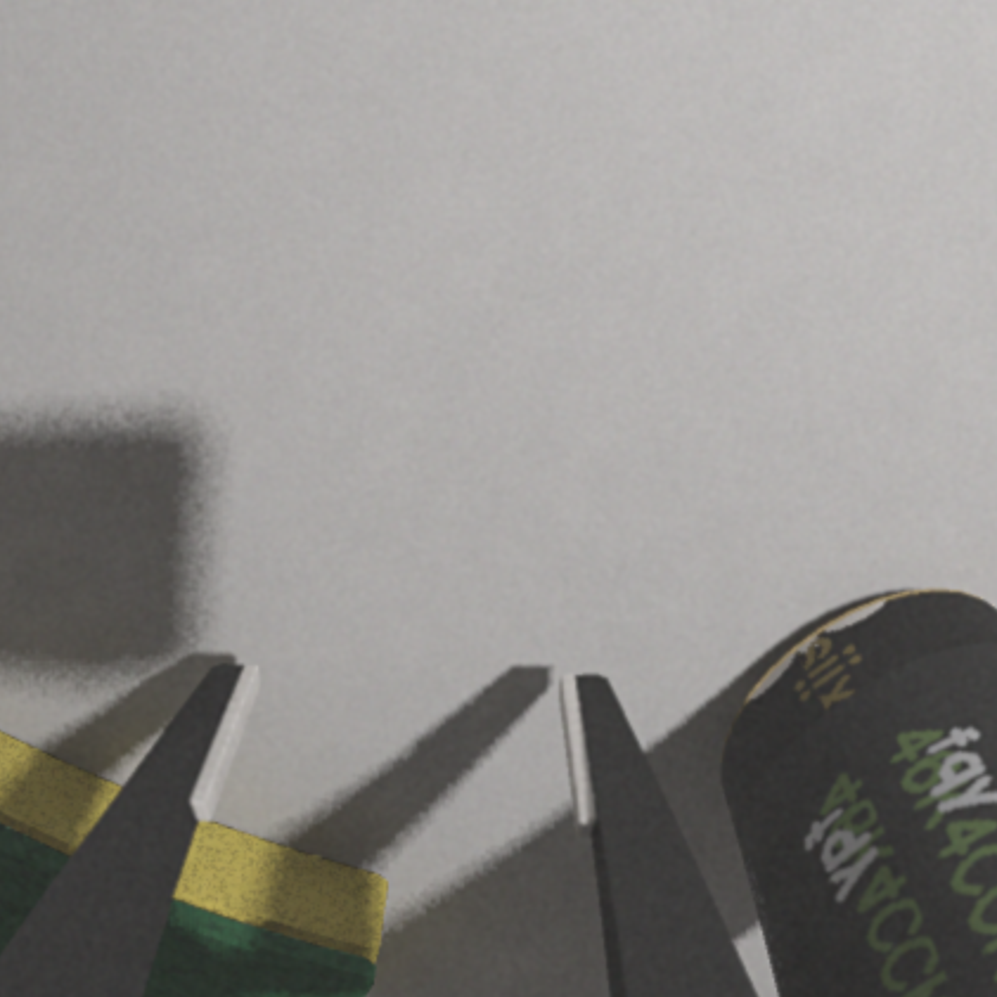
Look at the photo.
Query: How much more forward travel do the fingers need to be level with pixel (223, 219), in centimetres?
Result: approximately 1.3 centimetres
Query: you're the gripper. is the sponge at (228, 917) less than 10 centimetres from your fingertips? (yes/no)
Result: yes
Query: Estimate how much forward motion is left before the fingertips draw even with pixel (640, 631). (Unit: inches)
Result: approximately 0.4 inches
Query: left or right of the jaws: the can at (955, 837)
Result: right
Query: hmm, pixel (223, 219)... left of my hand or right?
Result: left
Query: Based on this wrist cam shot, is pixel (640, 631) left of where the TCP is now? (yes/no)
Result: no
